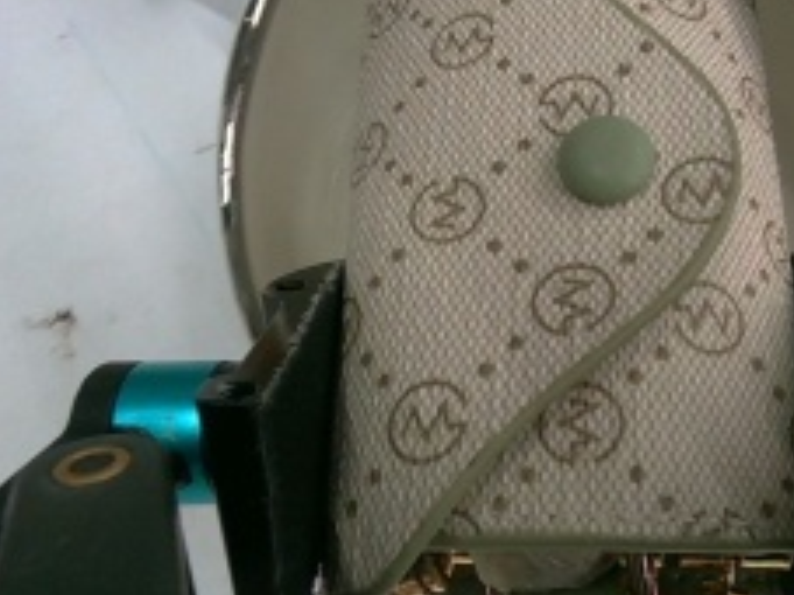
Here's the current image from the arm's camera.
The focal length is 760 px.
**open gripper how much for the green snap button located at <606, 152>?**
Approximately 0.012 meters

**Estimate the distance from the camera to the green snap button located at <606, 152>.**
Approximately 0.094 meters

